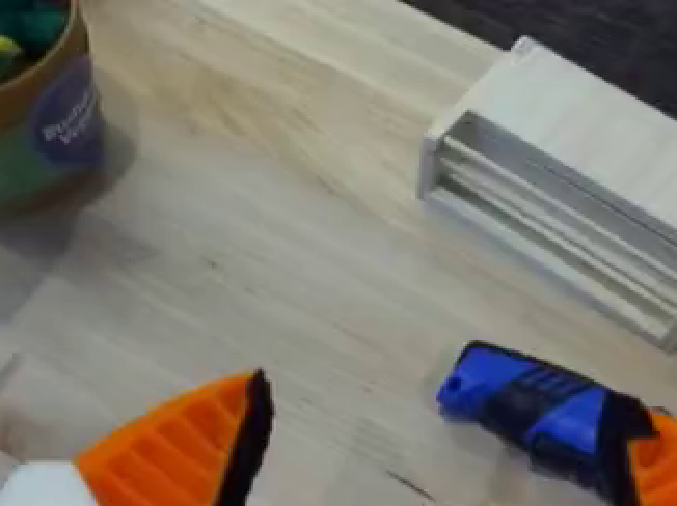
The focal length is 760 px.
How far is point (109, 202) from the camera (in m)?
0.452
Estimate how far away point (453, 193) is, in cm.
46.7
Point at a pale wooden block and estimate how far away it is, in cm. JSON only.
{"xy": [603, 187], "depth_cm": 42.3}
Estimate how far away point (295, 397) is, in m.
0.406
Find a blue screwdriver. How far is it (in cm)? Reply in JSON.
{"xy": [547, 405], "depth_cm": 37.8}
